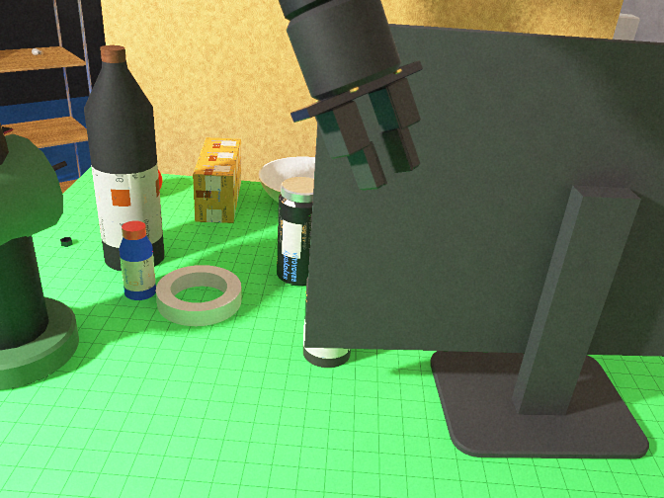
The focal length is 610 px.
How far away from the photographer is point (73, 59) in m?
2.268

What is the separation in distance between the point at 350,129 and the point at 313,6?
0.068 meters

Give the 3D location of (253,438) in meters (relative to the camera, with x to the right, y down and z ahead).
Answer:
(-0.082, 0.199, 0.642)

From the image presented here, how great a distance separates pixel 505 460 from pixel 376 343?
0.181 m

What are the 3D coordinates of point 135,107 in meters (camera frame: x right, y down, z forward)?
(-0.255, -0.184, 0.798)

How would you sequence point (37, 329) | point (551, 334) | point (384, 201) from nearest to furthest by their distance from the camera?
point (384, 201) → point (551, 334) → point (37, 329)

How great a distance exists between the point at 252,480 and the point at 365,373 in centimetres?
20.1

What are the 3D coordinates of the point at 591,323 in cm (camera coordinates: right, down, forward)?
(26.7, 7.7, 62.3)

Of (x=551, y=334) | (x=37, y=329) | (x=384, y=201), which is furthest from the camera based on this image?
(x=37, y=329)

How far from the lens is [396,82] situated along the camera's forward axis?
362 millimetres

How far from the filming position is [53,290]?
847mm

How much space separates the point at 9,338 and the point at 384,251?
1.402 ft

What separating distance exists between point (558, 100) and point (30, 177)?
1.701 ft

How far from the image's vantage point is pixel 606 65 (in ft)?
1.700

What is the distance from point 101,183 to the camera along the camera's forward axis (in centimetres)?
83.7

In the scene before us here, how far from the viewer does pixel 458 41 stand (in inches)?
19.81

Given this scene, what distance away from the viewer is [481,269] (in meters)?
0.616

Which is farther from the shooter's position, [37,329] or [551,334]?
[37,329]

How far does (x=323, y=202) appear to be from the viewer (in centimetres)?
57.1

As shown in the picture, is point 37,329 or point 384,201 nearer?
point 384,201

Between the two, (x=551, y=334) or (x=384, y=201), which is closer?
(x=384, y=201)

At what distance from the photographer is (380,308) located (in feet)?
2.084

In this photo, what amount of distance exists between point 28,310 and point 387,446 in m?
0.421
